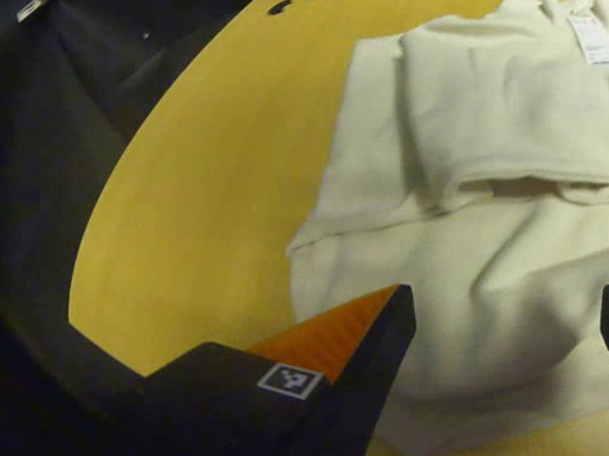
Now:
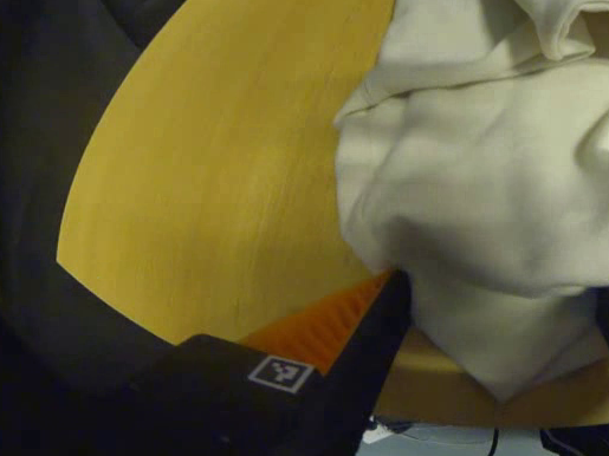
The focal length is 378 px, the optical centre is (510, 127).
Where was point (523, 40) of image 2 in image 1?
[424, 194]
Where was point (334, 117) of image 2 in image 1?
[286, 247]
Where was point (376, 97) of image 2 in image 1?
[316, 235]
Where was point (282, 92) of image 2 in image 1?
[244, 220]
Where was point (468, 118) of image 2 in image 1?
[387, 258]
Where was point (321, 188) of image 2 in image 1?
[283, 305]
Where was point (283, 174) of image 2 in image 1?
[252, 292]
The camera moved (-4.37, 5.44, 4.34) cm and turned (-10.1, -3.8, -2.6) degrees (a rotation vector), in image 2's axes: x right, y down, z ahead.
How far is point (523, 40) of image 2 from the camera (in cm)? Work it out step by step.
In image 1: (424, 194)
Lens distortion: too large to triangulate
Depth ≈ 19.8 cm
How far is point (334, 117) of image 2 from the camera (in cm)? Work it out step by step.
In image 1: (286, 247)
Lens distortion: too large to triangulate
Depth ≈ 19.4 cm
